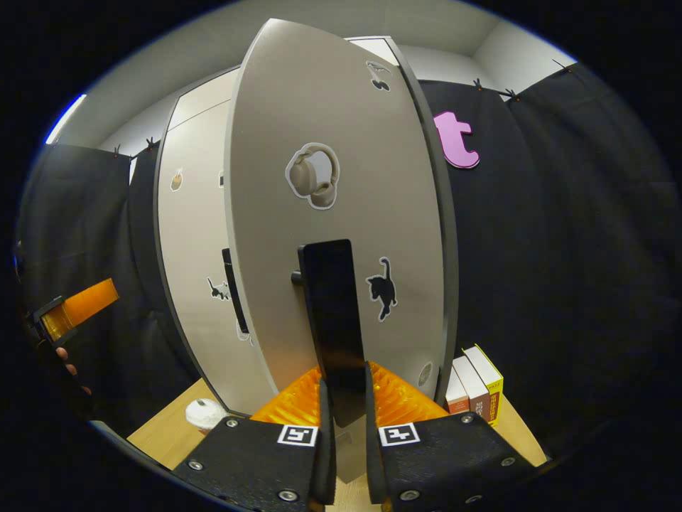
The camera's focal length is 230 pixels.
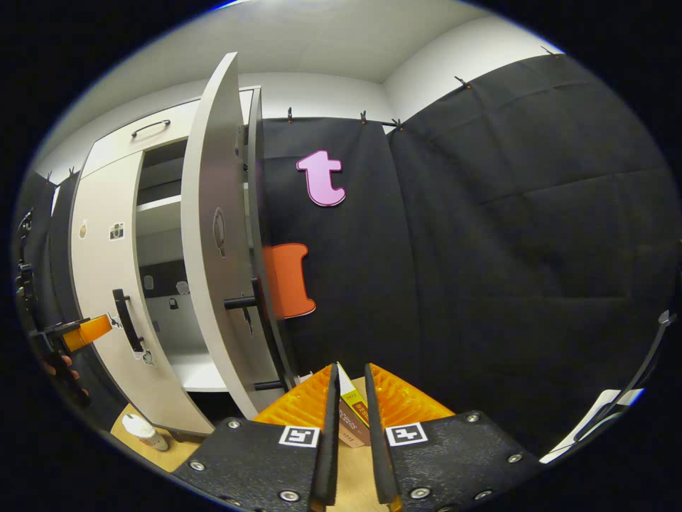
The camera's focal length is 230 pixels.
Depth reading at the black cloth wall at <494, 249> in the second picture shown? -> Depth: 23.6 inches.
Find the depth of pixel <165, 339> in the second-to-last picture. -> Depth: 27.9 inches.
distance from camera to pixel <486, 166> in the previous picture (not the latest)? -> 24.2 inches.
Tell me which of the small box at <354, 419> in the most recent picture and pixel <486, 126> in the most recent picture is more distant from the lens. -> Pixel <486, 126> in the most recent picture, I'd say.
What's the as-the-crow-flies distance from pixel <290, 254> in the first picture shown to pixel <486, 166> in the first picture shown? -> approx 31.9 inches
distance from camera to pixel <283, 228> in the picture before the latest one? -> That's 4.9 inches.
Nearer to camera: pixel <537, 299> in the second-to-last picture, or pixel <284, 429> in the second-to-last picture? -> Pixel <284, 429> in the second-to-last picture.
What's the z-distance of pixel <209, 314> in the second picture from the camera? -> It's roughly 5.1 inches from the lens.
